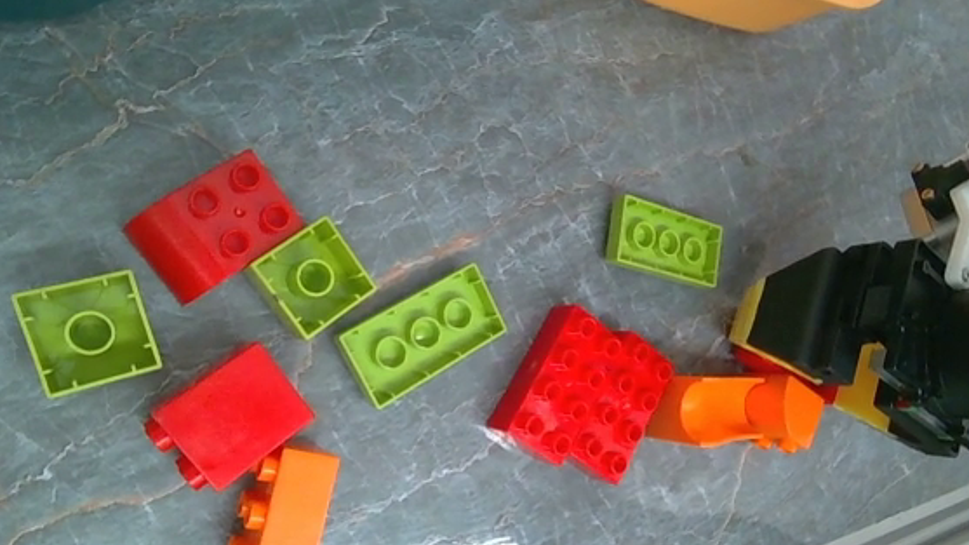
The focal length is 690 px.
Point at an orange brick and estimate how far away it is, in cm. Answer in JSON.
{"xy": [284, 511], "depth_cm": 22.3}
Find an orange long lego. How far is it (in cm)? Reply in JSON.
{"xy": [705, 411], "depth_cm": 32.6}
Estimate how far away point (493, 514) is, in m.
0.30
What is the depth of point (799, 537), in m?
0.40
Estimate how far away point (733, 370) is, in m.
0.37
